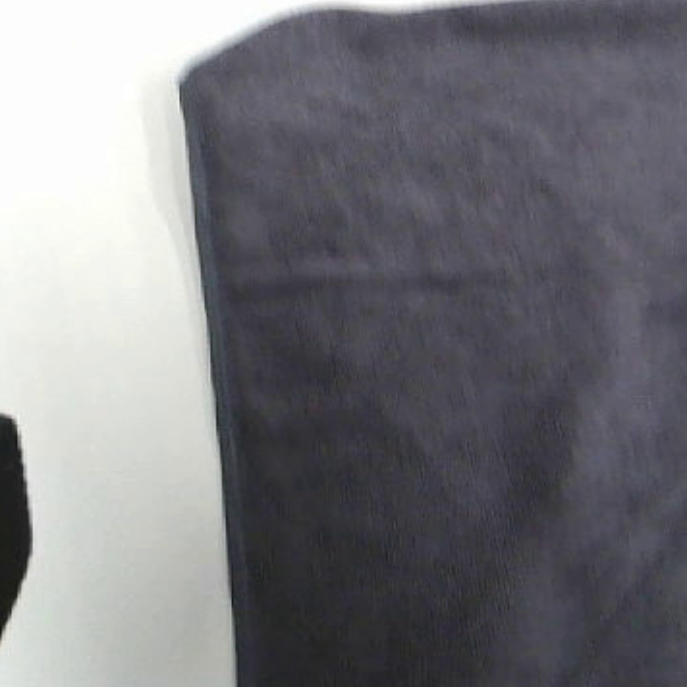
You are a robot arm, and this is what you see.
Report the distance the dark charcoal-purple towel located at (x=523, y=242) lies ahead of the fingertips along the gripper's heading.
208 millimeters

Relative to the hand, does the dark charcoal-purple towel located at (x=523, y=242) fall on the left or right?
Right

